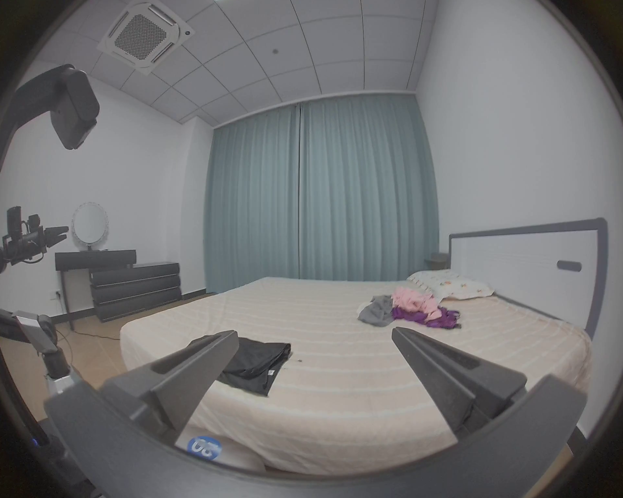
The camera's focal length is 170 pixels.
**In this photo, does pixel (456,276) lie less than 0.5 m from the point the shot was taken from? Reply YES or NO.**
NO

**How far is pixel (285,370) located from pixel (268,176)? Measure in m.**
The actual distance between pixel (285,370) and pixel (268,176) is close to 2.26 m.

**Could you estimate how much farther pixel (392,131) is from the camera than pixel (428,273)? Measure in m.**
The distance from the camera to pixel (392,131) exceeds that to pixel (428,273) by 0.46 m.

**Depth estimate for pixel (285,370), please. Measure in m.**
The picture puts pixel (285,370) at a depth of 0.42 m.

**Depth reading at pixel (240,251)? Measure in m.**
The picture puts pixel (240,251) at a depth of 2.31 m.

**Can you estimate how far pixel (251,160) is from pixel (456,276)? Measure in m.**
The straight-line distance between pixel (456,276) and pixel (251,160) is 2.77 m.

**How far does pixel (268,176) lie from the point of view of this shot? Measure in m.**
In camera coordinates, pixel (268,176) has a depth of 2.16 m.

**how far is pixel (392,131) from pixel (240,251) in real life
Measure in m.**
The straight-line distance between pixel (240,251) and pixel (392,131) is 2.60 m.

